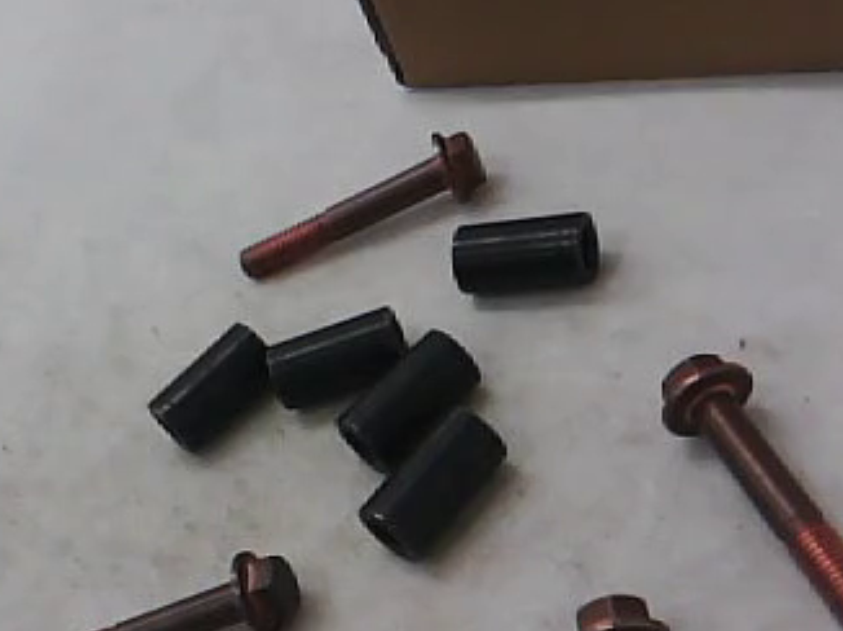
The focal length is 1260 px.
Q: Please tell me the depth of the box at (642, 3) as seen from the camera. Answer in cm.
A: About 32.2 centimeters.
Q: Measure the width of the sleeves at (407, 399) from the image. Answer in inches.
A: Maybe 0.6 inches.
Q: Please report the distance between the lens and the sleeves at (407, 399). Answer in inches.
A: About 11.5 inches from the camera.
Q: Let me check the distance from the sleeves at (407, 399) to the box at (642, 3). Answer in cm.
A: Looks like 12.3 centimeters.
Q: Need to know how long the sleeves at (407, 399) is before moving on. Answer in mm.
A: Somewhere around 35 millimeters.
